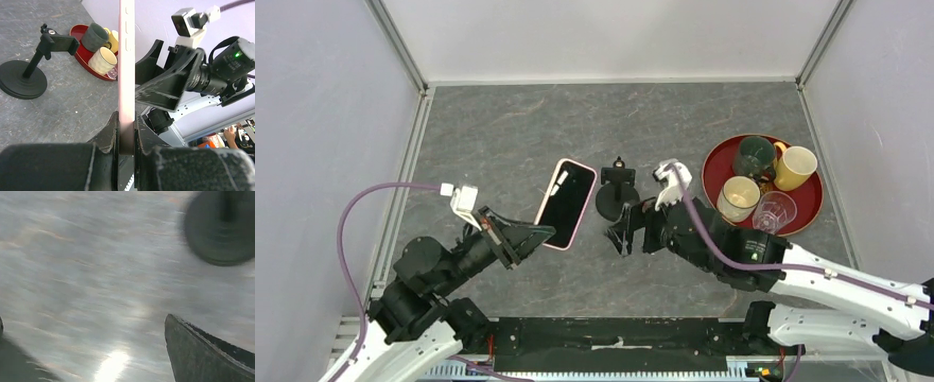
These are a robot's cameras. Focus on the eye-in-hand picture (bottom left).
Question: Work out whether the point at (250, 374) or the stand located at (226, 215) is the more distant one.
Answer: stand located at (226, 215)

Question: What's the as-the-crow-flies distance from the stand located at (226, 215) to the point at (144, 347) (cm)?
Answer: 18.6

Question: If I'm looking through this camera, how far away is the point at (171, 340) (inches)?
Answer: 5.7

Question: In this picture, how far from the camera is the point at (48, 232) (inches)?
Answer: 17.8

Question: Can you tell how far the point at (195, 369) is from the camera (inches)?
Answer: 4.5

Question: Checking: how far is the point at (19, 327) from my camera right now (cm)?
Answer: 42.8

